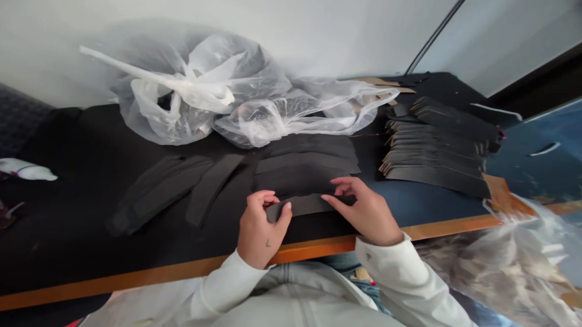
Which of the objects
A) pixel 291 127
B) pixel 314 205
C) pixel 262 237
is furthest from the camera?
pixel 291 127

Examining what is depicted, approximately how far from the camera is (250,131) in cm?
30.0

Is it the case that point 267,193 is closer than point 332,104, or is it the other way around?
point 267,193

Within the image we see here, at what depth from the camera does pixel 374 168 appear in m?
0.37

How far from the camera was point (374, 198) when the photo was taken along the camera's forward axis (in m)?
0.24

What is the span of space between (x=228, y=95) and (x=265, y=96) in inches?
4.55

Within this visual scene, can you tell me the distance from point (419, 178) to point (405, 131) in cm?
15.0

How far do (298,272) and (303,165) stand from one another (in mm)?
276

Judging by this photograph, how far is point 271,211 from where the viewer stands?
0.823ft

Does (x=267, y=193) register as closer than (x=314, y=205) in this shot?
Yes

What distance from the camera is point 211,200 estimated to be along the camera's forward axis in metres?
0.30

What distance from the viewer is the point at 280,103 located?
302mm

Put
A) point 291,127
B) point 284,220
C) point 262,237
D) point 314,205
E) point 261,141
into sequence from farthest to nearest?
point 291,127 → point 261,141 → point 314,205 → point 284,220 → point 262,237

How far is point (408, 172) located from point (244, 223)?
0.35 metres

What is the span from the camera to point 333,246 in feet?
0.92

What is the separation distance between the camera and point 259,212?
0.741 ft

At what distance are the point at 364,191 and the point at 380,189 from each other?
0.12 metres

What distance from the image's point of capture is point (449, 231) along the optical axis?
0.33 m

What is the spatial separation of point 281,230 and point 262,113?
0.852ft

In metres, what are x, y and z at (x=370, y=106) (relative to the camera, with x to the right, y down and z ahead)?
(0.181, -0.175, 0.385)

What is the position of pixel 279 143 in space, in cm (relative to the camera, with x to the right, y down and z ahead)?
(-2.9, -6.1, 37.5)

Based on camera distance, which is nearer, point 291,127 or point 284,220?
point 284,220

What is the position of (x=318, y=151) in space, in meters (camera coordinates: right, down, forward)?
(0.060, -0.034, 0.358)
